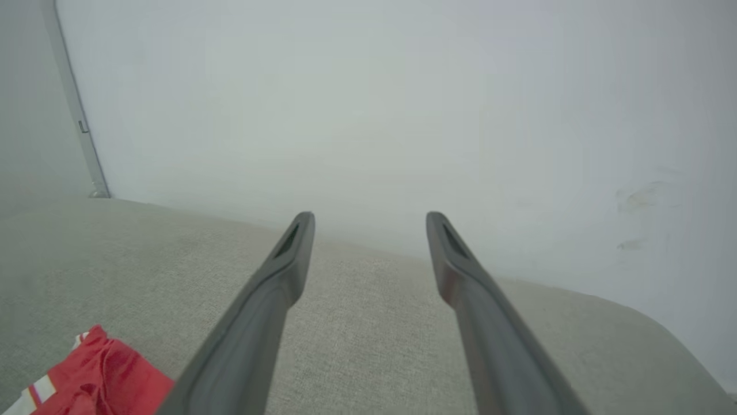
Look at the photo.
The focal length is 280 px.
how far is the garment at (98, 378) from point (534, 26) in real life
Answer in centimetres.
67 cm
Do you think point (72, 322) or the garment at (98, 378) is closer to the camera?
The garment at (98, 378)
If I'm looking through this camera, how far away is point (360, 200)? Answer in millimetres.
641 mm
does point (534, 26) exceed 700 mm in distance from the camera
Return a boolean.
False
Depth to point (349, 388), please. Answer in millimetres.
239 mm
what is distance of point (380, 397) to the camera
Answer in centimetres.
23 cm
